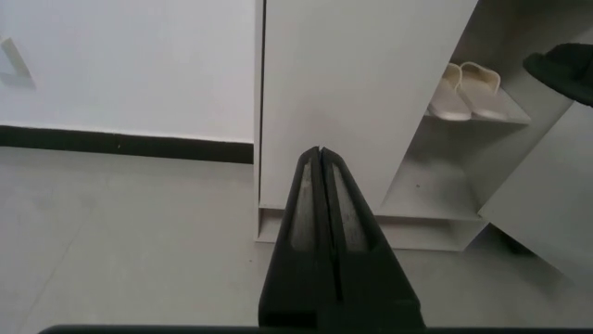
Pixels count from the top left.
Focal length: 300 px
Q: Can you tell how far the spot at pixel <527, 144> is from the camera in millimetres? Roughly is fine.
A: 514
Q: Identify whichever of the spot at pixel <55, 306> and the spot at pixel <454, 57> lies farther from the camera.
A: spot at pixel <454, 57>
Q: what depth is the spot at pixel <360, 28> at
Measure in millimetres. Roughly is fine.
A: 337
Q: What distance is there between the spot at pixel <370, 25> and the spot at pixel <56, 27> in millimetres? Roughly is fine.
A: 623
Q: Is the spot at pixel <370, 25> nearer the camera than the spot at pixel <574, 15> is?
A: Yes
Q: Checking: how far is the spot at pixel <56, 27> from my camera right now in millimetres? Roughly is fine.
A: 595
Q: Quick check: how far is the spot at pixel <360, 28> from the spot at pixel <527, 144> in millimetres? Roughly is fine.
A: 388
